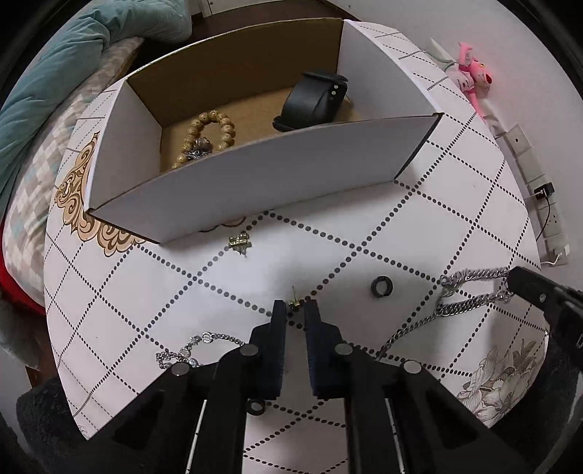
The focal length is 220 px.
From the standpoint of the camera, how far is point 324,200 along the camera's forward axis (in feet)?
0.467

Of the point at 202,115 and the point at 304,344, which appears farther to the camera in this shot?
the point at 202,115

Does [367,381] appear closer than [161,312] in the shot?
Yes

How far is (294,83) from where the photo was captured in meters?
0.158

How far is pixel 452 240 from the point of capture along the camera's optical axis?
134 millimetres

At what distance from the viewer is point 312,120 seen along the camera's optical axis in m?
0.111

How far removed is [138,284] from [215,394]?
0.124 m

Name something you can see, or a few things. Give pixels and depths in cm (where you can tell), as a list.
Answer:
- white cardboard box (255, 182): 10.3 cm
- black watch (313, 100): 10.4 cm
- small gold earring (294, 302): 13.0 cm
- gold charm (240, 241): 13.8 cm
- black ring (381, 286)
- wooden bead bracelet (210, 136)

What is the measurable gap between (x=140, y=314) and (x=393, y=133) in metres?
0.193

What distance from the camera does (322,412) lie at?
115 mm

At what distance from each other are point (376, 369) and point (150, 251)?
0.158 m

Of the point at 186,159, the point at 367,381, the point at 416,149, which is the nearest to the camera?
the point at 367,381

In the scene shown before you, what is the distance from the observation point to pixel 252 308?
0.130m

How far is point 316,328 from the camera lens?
0.095 metres

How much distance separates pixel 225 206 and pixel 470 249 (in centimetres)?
17.5

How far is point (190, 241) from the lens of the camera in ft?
0.460

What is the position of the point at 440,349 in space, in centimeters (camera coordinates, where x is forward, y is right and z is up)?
(12.0, 10.2, -7.0)

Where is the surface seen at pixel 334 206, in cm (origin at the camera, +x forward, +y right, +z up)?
(14.1, 2.7, 2.7)
